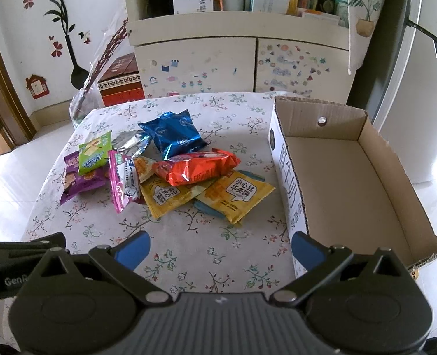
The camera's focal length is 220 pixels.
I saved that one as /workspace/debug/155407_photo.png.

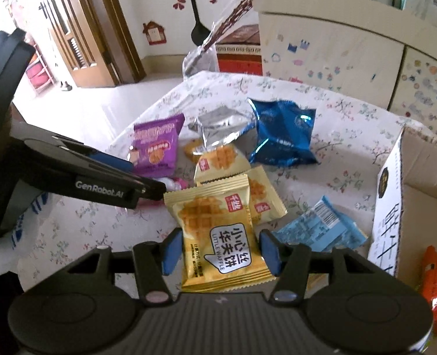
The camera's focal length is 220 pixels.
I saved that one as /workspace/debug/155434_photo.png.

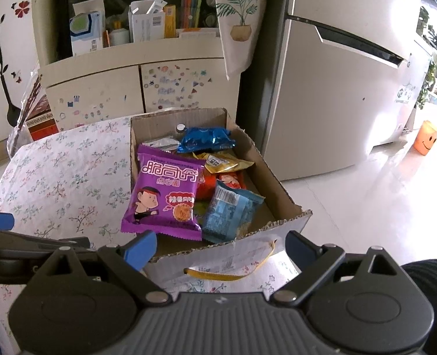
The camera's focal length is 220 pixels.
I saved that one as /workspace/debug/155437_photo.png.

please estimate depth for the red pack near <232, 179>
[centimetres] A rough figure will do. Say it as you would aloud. Thirty-two centimetres
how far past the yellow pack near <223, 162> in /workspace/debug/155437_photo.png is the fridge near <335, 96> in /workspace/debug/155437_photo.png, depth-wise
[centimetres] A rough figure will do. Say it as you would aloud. Twenty-two centimetres
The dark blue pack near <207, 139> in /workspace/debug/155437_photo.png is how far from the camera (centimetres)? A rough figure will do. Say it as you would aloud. Thirty-five centimetres
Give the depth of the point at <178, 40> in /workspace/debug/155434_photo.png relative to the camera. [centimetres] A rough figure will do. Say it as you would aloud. Ninety-nine centimetres
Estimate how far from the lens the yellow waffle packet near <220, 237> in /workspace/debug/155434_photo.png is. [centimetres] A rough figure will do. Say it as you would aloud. Fourteen centimetres
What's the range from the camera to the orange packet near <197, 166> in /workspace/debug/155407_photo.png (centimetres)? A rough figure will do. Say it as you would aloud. Twenty-six centimetres
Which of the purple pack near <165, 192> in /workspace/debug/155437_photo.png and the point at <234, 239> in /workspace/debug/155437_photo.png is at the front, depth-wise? The point at <234, 239> in /workspace/debug/155437_photo.png
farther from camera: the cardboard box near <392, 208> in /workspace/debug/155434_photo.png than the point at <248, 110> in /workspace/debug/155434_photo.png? No
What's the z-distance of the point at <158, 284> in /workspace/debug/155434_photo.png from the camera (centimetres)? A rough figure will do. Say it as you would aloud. Six centimetres
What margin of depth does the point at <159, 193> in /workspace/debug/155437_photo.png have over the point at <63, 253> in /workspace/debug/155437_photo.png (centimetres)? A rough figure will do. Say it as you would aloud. Eighteen centimetres
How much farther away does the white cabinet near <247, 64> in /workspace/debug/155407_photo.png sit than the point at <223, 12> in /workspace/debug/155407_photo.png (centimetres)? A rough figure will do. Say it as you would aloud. Nine centimetres
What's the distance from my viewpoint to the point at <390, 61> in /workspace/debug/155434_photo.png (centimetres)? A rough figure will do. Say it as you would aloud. Twenty-four centimetres
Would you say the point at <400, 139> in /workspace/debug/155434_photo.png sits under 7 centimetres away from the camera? No
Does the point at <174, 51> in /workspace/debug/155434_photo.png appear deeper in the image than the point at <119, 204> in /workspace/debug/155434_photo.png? Yes
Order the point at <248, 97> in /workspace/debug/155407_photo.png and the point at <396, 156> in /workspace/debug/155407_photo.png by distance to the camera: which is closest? The point at <396, 156> in /workspace/debug/155407_photo.png
